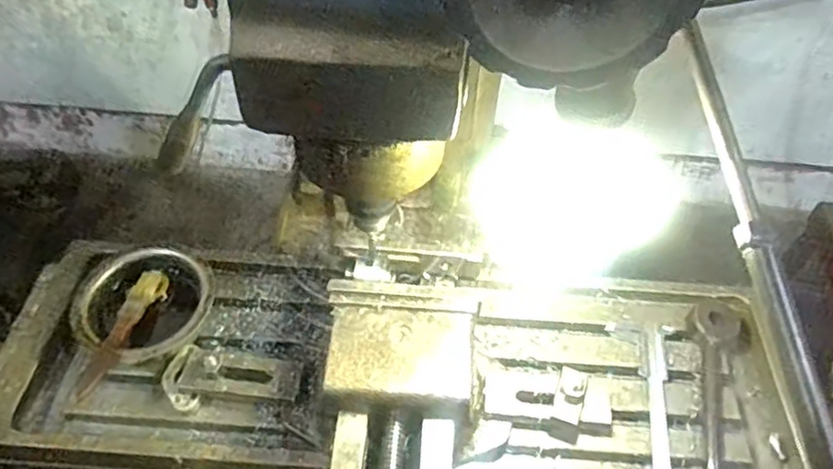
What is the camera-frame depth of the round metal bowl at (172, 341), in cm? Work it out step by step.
Edge pixels: (71, 304), (212, 304)
Real span parallel to the image plane: about 14.5 cm
Apparent span = 212 - 71 = 141 px
Focal length: about 640 px
Depth = focal length * real span / apparent span = 640 * 14.5 / 141 = 65.8 cm
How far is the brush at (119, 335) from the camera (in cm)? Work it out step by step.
Edge pixels: (167, 276), (74, 397)
Real span parallel to the image plane: about 15.0 cm
Apparent span = sqrt((167 - 74)^2 + (397 - 276)^2) = 153 px
Depth = focal length * real span / apparent span = 640 * 15.0 / 153 = 62.7 cm
